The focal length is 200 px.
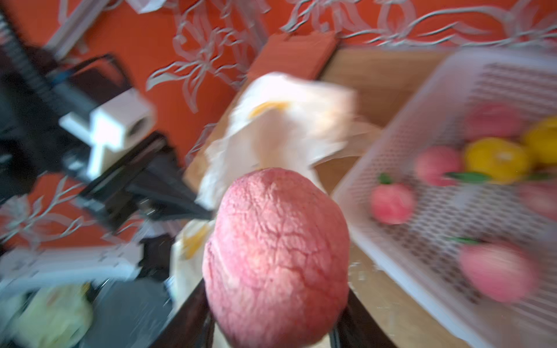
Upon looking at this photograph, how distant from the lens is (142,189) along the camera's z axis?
0.179 meters

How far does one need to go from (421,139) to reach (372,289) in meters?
0.272

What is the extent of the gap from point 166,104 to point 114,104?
59.2 centimetres

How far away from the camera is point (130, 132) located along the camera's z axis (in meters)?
0.157

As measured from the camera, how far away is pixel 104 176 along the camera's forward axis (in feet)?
0.577

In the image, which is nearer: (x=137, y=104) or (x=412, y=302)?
(x=137, y=104)

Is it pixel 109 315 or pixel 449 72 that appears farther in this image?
pixel 109 315

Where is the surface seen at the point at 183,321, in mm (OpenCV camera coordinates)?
(-30, 47, 65)

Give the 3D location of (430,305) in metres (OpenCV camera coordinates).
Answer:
(0.178, 0.143, 0.219)

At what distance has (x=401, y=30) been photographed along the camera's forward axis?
1.640 ft

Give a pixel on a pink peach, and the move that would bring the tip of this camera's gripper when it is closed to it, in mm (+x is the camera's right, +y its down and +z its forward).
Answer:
(277, 255), offset (1, -25, -32)

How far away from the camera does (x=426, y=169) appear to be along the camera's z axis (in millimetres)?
312

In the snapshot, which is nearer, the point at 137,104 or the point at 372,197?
the point at 137,104

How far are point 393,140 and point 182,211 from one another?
336mm

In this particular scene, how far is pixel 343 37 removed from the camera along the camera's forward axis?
0.601 m

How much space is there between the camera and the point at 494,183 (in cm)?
31.1

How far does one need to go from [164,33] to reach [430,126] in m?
0.735

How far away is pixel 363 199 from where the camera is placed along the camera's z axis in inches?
14.10

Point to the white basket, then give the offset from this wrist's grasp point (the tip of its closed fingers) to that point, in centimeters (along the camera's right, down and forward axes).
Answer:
(446, 210), offset (29.0, 1.4, 23.0)
